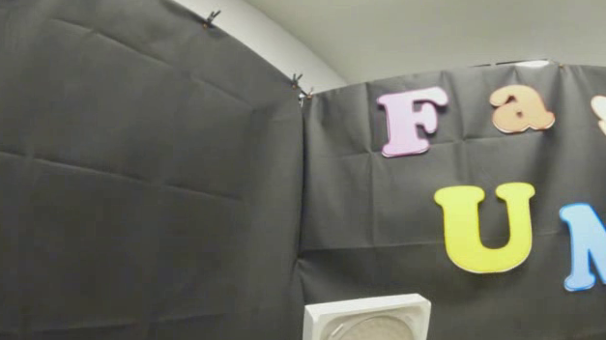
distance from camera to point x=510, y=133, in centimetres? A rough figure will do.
In this image, the depth of point x=510, y=133 is roughly 98 centimetres.
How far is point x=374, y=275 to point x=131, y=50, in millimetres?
A string stretched from point x=374, y=275 to point x=131, y=50 would measure 1182 millimetres.
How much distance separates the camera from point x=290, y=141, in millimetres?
Seen from the camera, point x=290, y=141 lies at a depth of 1444 millimetres.
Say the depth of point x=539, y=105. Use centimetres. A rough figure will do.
Looking through the camera, point x=539, y=105 is about 96 centimetres away.
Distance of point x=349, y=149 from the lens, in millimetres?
The z-distance from the camera to point x=349, y=149 is 1307 millimetres.
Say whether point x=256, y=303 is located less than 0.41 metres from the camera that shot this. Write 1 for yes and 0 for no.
0
